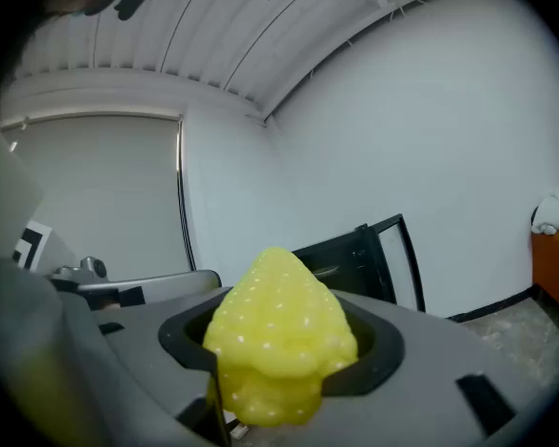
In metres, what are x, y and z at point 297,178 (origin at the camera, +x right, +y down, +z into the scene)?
(0.190, -0.486, 1.508)

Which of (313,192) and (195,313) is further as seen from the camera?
(313,192)

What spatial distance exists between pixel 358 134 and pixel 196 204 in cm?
137.6

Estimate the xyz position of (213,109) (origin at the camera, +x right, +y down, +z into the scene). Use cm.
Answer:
(-72.3, -123.4, 124.8)

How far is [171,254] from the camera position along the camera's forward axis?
2.903 feet

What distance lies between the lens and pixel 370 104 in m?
0.88

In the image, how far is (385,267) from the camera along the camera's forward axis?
1.562 feet

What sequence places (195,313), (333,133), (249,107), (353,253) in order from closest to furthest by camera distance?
(195,313)
(353,253)
(333,133)
(249,107)

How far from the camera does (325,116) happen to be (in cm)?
119.0

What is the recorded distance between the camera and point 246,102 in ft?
4.90

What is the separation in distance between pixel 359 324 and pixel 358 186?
4.077 feet

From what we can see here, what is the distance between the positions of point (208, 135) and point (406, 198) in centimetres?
170.0

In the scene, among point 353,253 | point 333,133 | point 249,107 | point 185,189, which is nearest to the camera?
point 353,253

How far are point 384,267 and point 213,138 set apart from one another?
153.1 centimetres

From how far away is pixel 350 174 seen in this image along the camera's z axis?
43.89 inches

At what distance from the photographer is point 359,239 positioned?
576 millimetres

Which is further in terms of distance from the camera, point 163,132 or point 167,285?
point 163,132

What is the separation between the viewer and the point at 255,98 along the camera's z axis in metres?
1.51

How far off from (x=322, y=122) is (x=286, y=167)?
0.61 meters

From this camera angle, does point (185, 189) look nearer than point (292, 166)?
Yes

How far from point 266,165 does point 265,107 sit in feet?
2.87

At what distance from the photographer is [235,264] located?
3.001 feet

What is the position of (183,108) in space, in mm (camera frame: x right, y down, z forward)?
(-989, -1159, 1072)
